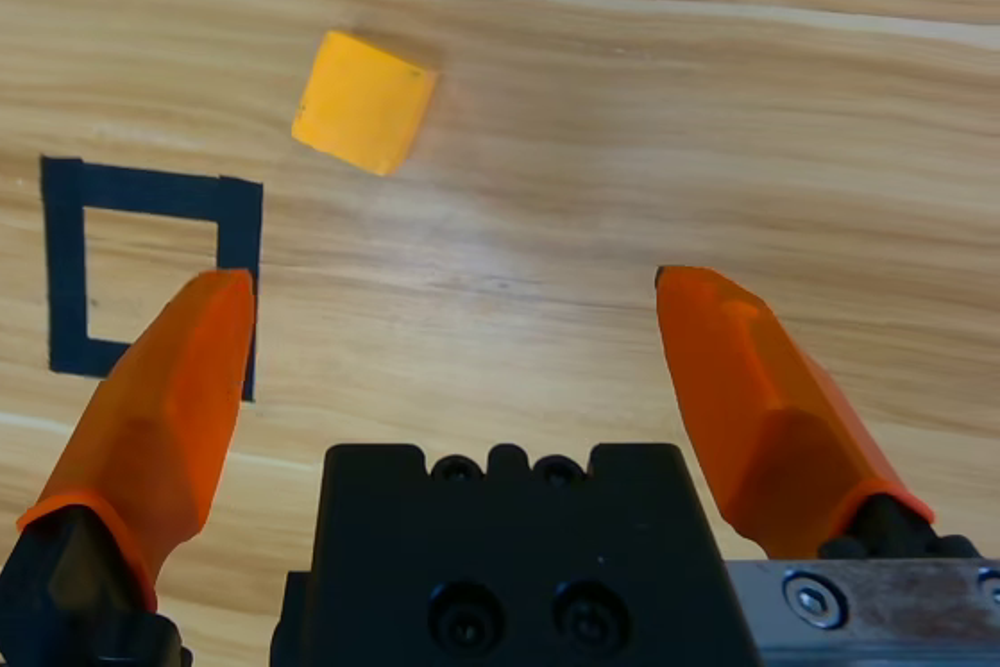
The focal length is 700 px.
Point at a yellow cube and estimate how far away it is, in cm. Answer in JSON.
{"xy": [365, 99], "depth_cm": 24.3}
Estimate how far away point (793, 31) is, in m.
0.254
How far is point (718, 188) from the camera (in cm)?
27.1
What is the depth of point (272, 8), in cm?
27.6
